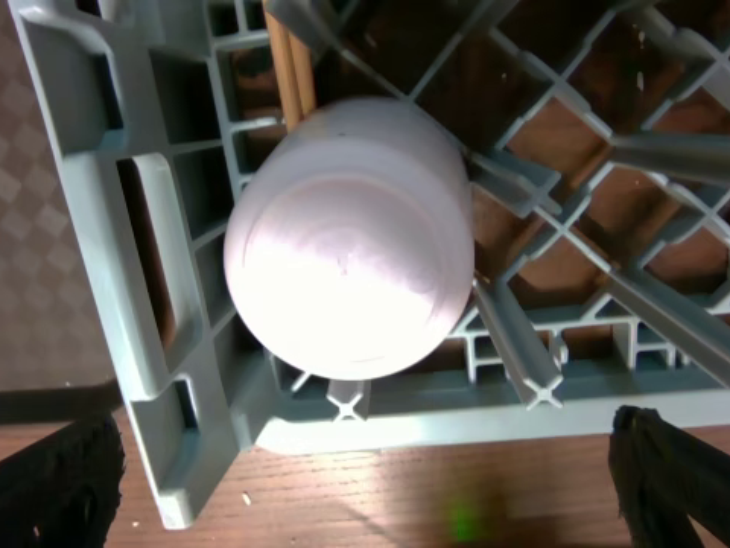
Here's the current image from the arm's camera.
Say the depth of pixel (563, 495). Depth: 250 millimetres.
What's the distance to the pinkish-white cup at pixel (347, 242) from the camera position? It's 106 millimetres away.
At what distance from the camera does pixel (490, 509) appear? 255 millimetres.
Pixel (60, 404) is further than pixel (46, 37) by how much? Close to 139 millimetres.
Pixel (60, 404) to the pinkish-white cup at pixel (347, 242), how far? Estimated: 219 millimetres.
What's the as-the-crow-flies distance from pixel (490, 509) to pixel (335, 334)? Roughly 192 millimetres.
